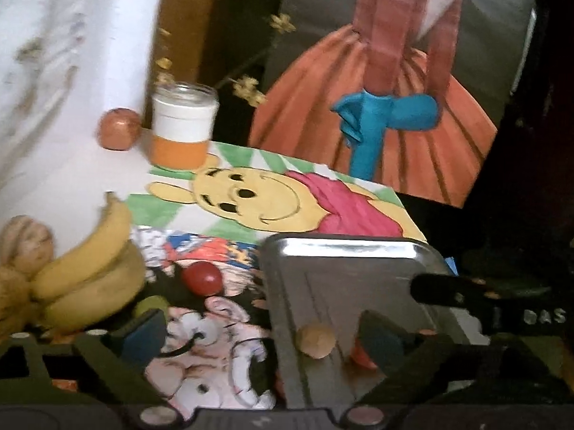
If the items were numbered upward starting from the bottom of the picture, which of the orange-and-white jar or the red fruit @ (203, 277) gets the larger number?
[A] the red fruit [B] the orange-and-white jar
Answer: [B]
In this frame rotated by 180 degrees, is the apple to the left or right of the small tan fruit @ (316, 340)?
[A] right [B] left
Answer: [A]
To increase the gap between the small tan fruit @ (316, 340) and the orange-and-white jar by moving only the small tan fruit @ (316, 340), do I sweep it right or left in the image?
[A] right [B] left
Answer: [A]
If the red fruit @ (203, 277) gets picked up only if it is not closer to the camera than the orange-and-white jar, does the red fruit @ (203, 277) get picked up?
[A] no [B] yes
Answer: [A]
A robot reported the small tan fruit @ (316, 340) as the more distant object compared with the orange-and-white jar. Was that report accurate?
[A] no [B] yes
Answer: [A]
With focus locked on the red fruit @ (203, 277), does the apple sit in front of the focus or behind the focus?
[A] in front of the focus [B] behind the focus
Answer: [B]
